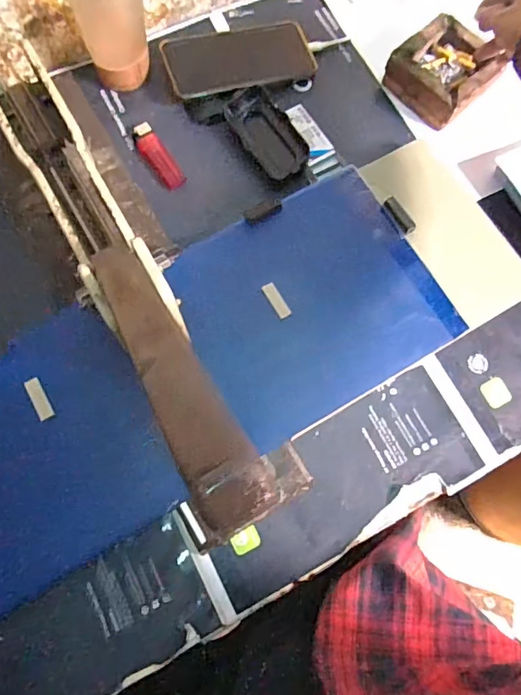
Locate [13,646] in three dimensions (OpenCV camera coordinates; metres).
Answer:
(-0.205, 0.248, 0.396)

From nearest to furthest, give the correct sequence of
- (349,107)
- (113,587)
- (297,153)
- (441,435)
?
(113,587)
(441,435)
(297,153)
(349,107)

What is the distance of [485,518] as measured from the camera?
3.713ft

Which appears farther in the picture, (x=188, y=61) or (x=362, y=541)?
(x=188, y=61)

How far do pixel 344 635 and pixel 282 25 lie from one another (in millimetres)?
625

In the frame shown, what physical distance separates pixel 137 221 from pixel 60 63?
25.5 cm

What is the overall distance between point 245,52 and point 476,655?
0.63m

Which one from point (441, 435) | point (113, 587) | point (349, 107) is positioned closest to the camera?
point (113, 587)

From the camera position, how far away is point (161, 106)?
54.4 cm

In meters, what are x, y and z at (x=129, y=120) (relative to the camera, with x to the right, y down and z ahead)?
(-0.149, -0.258, 0.544)

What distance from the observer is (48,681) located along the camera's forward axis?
39.2 cm

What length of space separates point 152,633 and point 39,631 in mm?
95

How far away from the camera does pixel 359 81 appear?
57.6cm

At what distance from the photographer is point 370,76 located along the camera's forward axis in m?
0.57

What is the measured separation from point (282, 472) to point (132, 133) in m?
0.40

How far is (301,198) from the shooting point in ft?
1.64

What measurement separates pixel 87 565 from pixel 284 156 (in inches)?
17.71

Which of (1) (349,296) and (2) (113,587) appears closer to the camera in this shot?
(2) (113,587)

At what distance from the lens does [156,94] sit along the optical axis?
548mm

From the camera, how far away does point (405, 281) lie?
475 mm

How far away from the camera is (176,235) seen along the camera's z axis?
0.48 m

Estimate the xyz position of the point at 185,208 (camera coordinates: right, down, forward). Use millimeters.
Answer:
(-80, -147, 504)
